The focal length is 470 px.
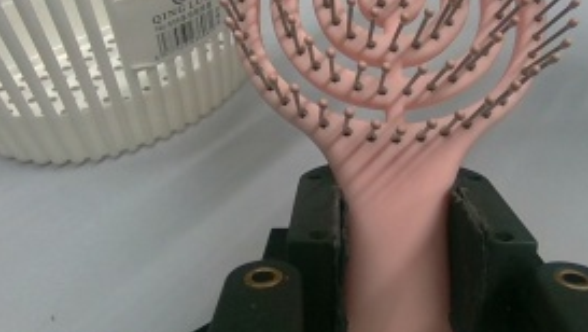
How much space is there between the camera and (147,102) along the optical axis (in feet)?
0.66

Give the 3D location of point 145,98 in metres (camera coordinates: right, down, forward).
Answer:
(-0.059, -0.027, 0.198)

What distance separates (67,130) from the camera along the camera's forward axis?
0.20m

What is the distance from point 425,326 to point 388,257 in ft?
0.05

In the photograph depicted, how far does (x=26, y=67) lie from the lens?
170mm

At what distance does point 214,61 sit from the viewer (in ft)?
0.70

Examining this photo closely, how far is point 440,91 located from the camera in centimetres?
8.8

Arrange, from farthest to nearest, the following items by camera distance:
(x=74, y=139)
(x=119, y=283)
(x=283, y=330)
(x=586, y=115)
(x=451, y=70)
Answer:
(x=586, y=115)
(x=74, y=139)
(x=119, y=283)
(x=451, y=70)
(x=283, y=330)

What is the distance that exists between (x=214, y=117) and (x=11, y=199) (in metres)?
0.09

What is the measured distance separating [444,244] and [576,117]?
0.687 ft

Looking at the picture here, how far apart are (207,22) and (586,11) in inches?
11.44

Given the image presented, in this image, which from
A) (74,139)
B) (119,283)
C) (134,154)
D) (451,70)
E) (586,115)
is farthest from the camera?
(586,115)

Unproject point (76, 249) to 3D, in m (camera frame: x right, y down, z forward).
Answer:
(-0.082, 0.032, 0.187)

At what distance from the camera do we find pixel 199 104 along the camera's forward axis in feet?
0.73

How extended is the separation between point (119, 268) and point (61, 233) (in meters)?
0.03

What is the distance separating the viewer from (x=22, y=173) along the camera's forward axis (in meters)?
0.21

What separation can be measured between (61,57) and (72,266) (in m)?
0.08

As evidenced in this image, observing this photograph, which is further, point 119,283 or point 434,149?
point 119,283

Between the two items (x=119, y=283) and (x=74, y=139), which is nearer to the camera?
(x=119, y=283)

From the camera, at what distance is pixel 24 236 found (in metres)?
0.19

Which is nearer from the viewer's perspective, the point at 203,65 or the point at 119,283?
the point at 119,283

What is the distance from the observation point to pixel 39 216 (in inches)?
7.76

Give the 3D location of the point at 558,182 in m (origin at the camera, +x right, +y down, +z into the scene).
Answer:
(0.130, 0.008, 0.215)
